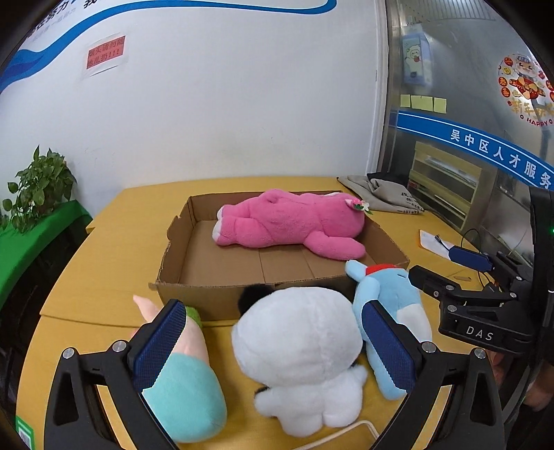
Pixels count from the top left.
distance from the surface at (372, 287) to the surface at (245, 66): 37.0 in
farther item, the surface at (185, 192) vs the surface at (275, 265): The surface at (185, 192)
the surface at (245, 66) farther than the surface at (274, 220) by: 9.3 in
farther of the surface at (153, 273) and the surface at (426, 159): The surface at (426, 159)
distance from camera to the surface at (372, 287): 9.8 in
